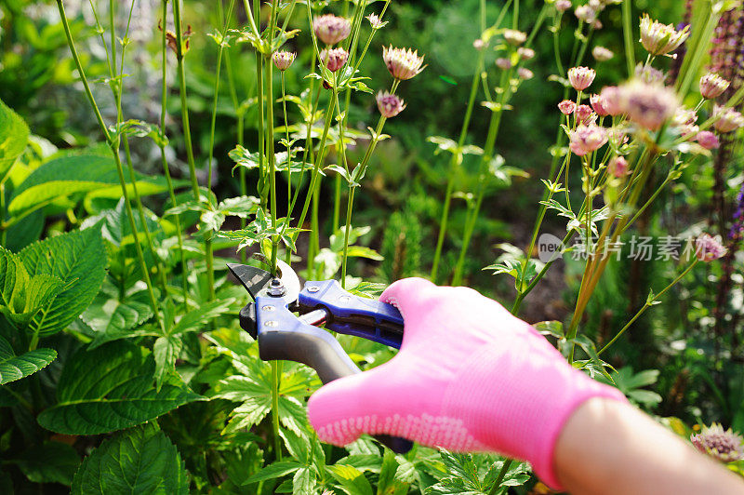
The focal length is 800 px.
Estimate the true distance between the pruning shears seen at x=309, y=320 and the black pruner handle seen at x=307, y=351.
Approximately 1.4 inches.
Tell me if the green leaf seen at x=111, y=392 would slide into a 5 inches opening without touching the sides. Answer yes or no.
Yes
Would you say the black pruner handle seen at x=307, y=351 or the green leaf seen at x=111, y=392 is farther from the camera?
Probably the green leaf.
